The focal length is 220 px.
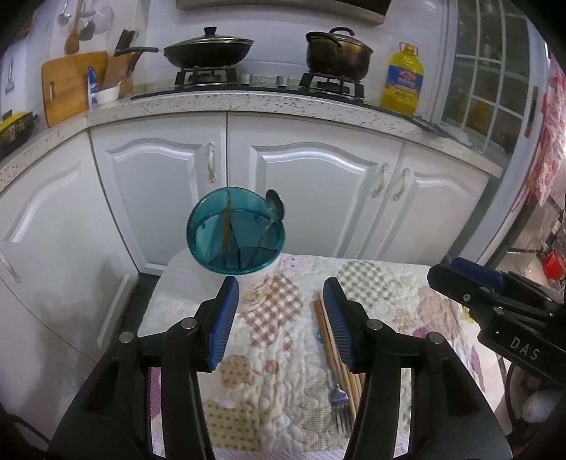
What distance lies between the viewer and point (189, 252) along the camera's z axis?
39.0 cm

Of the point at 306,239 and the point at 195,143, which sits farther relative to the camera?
the point at 306,239

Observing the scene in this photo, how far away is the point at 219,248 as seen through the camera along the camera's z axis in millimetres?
295

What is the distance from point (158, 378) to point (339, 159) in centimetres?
57.3

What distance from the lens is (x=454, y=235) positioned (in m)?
0.683

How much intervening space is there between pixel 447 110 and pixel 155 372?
1386 millimetres

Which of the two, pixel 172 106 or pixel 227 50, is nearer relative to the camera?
pixel 172 106

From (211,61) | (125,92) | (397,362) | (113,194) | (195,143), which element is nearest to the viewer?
(397,362)

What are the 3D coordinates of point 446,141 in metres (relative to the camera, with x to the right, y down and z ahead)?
(0.447, -0.241, 0.422)

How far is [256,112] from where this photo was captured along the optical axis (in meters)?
0.436

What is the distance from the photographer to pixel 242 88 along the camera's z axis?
0.454m

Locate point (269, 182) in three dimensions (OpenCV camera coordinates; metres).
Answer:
(-0.028, -0.126, 0.559)

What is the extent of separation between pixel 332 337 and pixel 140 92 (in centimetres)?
121.4

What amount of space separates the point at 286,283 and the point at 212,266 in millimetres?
162

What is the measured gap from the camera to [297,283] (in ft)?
1.171

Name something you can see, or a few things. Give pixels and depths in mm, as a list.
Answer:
- wooden-handled fork (225,226): 299 mm
- quilted table cover (382,283): 368 mm
- blue fork (339,403): 207 mm
- metal spoon (273,212): 275 mm

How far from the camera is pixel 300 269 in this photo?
382 mm

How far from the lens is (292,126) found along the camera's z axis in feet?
1.498
